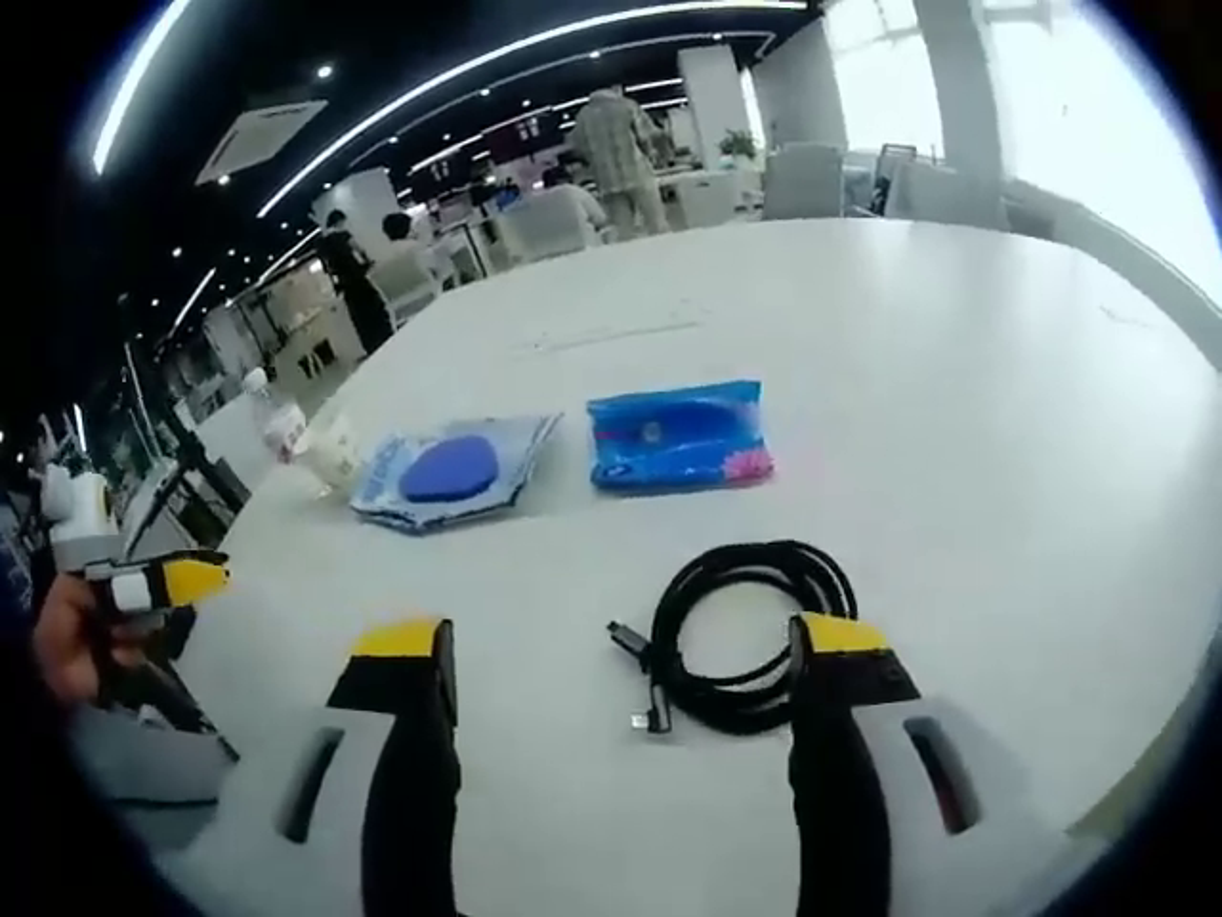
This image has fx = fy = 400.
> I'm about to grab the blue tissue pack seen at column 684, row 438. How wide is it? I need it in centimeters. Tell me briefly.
The blue tissue pack seen at column 684, row 438: about 7.1 cm.
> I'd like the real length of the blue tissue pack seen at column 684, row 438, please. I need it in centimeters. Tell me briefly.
It's 11.8 cm long.
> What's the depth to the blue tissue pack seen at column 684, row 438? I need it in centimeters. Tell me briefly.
Roughly 28.6 cm.
